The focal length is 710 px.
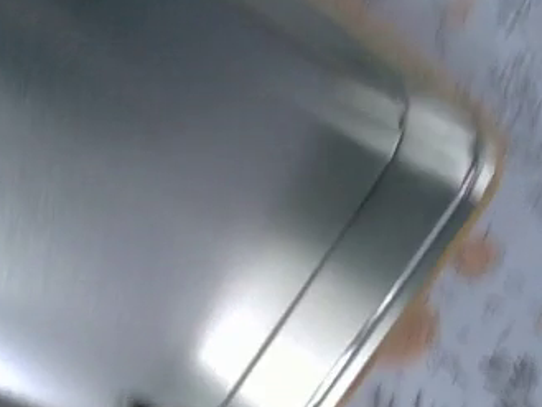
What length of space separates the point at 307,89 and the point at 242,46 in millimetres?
25

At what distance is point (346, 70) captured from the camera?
0.753ft

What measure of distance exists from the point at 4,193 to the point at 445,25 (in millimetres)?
148

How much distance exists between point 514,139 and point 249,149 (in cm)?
9.8

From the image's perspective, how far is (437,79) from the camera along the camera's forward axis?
24.1 cm

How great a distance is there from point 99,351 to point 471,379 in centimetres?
15.1

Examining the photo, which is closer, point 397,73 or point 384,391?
point 397,73

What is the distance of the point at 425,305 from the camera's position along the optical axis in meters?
0.270

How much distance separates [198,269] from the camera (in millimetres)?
233

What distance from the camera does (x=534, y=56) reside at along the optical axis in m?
0.251

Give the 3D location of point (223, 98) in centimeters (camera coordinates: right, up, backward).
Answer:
(-1.5, 3.2, -21.8)

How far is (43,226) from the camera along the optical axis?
212 millimetres

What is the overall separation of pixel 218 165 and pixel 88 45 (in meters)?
0.054

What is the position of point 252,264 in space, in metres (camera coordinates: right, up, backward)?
(-0.007, -0.021, -0.239)

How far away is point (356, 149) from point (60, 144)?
9.6cm

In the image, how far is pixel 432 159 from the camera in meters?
0.250

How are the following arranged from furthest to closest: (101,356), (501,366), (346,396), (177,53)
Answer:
(501,366)
(346,396)
(101,356)
(177,53)

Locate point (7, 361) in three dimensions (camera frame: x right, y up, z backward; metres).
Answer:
(-0.086, -0.051, -0.221)

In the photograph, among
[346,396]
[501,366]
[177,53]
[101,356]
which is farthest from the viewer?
[501,366]

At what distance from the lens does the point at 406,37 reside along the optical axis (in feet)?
0.763

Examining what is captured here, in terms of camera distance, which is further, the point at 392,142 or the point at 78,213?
the point at 392,142

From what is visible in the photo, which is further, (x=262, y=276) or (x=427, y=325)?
(x=427, y=325)

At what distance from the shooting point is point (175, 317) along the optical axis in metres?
0.236
